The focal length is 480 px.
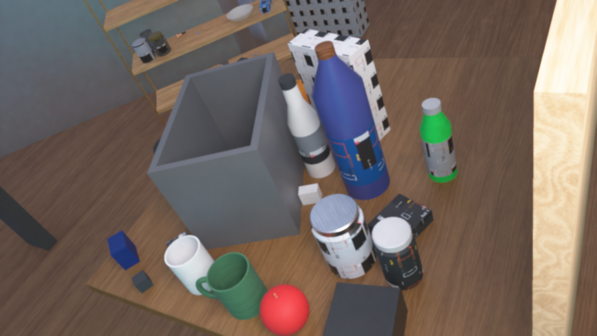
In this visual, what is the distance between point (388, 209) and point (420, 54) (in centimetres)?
203.9

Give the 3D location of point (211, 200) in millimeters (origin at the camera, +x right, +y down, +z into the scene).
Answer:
(-153, 57, 850)

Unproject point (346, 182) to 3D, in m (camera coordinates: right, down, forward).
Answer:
(0.090, 0.027, 0.901)

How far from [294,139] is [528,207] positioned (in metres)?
0.43

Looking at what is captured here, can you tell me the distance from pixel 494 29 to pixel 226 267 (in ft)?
7.72

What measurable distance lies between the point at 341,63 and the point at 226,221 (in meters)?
0.35

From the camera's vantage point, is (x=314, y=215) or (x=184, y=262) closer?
(x=314, y=215)

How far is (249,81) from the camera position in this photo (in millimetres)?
1014

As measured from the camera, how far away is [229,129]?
1107mm

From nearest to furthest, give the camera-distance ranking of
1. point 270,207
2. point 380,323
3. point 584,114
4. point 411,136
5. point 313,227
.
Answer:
1. point 584,114
2. point 380,323
3. point 313,227
4. point 270,207
5. point 411,136

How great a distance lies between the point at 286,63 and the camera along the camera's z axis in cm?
138.4

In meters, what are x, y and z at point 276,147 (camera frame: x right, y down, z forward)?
(-0.039, -0.037, 0.868)

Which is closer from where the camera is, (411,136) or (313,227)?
(313,227)

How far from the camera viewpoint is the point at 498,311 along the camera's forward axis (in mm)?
683

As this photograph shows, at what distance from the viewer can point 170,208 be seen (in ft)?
3.54

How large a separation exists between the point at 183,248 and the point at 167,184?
0.13 m

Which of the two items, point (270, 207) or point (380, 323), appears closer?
point (380, 323)

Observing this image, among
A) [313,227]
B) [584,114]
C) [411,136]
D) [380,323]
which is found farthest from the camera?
[411,136]

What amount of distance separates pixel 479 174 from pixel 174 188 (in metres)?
0.54

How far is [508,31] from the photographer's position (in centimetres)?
257.2

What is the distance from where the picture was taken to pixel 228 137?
112.4cm

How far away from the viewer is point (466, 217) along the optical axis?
0.81 meters

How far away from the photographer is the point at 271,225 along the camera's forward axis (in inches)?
35.04
